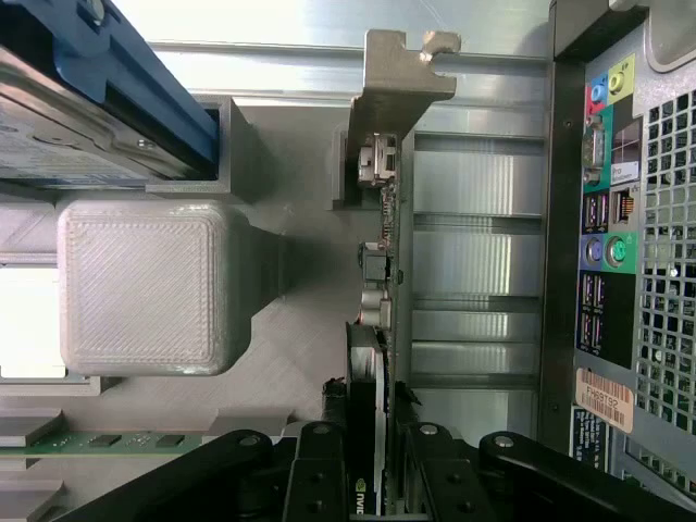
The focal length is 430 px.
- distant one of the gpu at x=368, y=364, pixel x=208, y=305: the gpu at x=368, y=364
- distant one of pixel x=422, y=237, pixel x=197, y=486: pixel x=422, y=237
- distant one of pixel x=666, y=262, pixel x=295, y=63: pixel x=295, y=63
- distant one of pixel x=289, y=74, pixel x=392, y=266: pixel x=289, y=74
